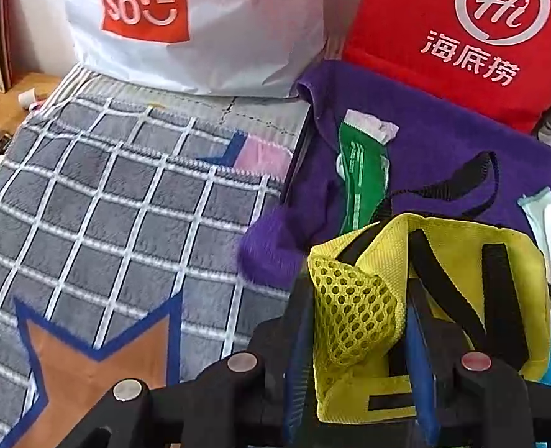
From the viewpoint of this shot, is the yellow pouch at x=463, y=261 under 2.5 inches away?
no
Which object lies further away from the lens, the point at x=276, y=434 or the point at x=329, y=164?
The point at x=329, y=164, it's more distant.
how much behind the point at x=466, y=228 is the point at x=265, y=117
[inches]
Close to 8.0 inches.
From where this photo was taken, how far away is the point at x=173, y=94 in inches?
Somewhere near 13.1 inches.
Depth to the point at x=427, y=368, please. [inches]
Its depth is about 3.0 inches.
